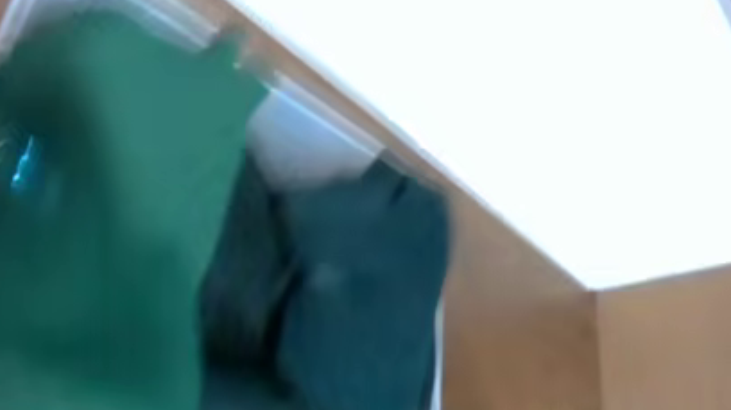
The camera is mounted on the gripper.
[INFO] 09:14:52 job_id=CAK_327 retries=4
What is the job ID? The job ID is CAK_327.
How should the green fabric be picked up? Pinch a loose fold or edge gently and lift it slowly so it doesn't snag.
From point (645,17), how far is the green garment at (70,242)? 636 mm.
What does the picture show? A blurry, tilted view of green and dark teal fabric items, apparently in a clear plastic bin, beside a brown surface and a bright white area.
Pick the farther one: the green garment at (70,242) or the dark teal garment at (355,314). The dark teal garment.
